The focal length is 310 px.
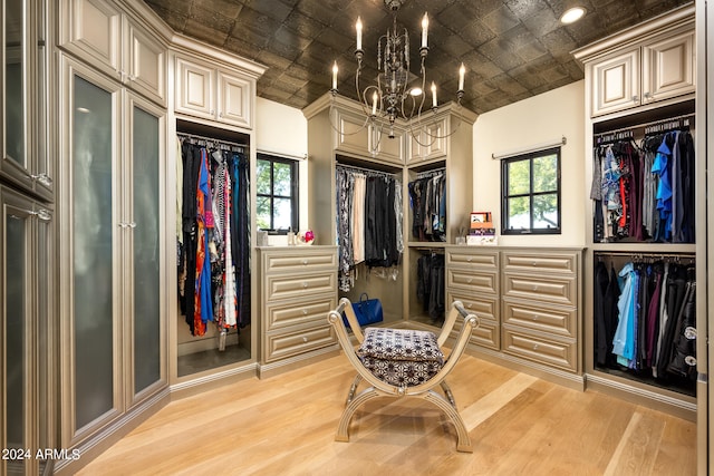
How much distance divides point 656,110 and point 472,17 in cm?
144

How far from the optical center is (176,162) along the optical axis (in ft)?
7.25

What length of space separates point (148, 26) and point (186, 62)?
30 centimetres

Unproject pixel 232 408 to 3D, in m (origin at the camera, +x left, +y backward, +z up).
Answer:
(0.85, -2.07, -1.16)

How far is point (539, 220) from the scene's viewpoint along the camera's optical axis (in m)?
3.04

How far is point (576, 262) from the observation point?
7.66 ft

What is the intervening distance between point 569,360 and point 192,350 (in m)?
3.15

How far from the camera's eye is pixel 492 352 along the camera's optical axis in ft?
9.27

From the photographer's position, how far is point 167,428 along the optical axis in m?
1.84

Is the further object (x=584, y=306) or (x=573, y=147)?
(x=573, y=147)

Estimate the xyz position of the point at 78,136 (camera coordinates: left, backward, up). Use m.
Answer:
(1.44, -1.58, 0.53)

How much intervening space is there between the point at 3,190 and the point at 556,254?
121 inches

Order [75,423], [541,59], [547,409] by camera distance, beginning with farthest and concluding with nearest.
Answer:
[541,59] → [547,409] → [75,423]

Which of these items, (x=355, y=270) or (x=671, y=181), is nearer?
(x=671, y=181)

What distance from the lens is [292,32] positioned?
2150mm

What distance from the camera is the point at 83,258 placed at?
62.8 inches

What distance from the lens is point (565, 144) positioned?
2.82 meters

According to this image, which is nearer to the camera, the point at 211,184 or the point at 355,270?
the point at 211,184

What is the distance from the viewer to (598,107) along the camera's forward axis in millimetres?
2258

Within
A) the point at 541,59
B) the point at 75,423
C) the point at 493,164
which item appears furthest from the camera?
the point at 493,164

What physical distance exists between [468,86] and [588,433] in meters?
2.80

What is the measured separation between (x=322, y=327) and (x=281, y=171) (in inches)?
65.4

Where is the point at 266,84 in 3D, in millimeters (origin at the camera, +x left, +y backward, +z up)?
(837, -2809, 1416)
